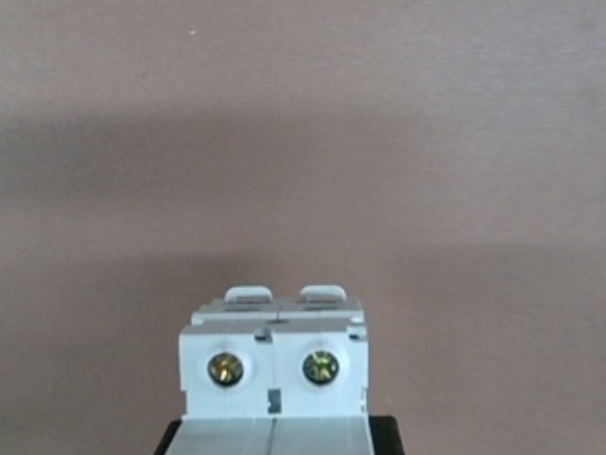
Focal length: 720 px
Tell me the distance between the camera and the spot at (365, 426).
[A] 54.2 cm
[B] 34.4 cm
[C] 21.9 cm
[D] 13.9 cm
D
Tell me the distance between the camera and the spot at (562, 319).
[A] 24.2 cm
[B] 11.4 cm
A
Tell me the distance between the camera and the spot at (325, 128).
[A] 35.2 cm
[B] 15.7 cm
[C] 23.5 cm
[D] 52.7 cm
C
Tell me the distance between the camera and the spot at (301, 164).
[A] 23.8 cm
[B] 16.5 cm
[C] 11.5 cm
A
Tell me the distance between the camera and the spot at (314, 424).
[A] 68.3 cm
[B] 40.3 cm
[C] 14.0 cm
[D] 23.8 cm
C
